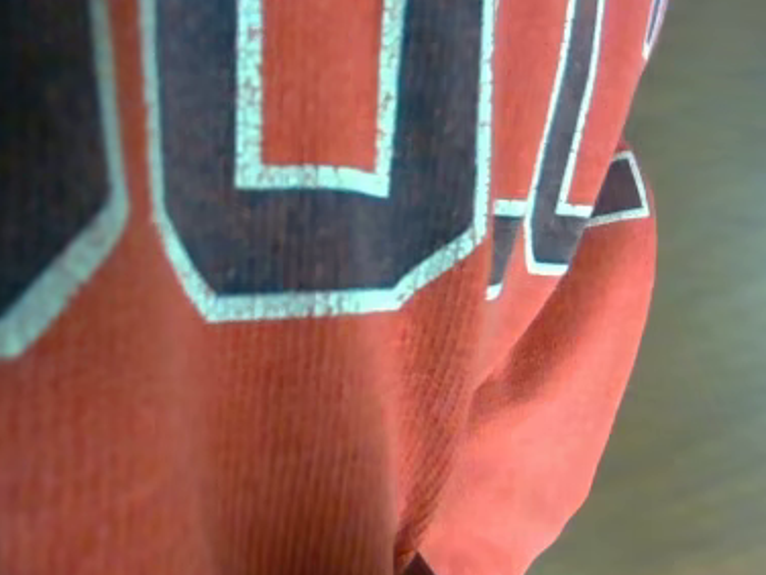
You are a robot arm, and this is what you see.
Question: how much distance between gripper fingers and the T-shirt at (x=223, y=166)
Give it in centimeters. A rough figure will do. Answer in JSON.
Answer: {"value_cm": 6}

